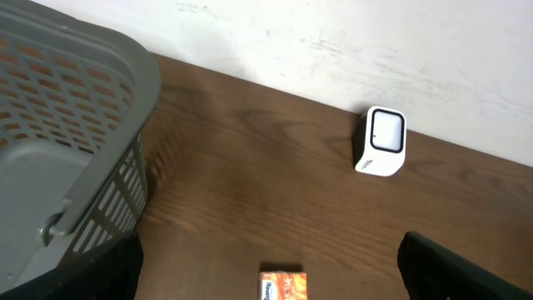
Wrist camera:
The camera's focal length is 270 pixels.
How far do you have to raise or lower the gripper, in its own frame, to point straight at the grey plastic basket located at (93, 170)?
down: 3.7 cm

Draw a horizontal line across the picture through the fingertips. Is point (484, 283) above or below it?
below

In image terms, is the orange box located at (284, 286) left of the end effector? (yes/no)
no

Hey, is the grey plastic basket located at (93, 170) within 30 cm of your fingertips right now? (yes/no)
yes

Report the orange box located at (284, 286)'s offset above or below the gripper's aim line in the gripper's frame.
down: 28.9 cm

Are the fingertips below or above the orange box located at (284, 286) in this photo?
above

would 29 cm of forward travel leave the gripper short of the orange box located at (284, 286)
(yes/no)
no

